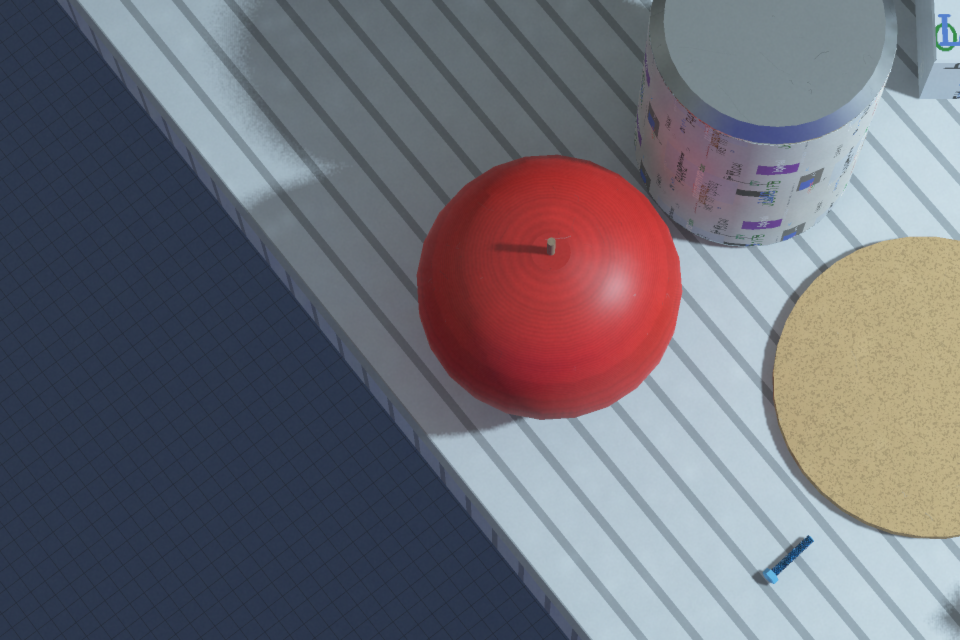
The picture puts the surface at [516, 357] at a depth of 84 cm.
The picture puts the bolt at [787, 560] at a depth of 89 cm.
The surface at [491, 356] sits 84 cm from the camera.
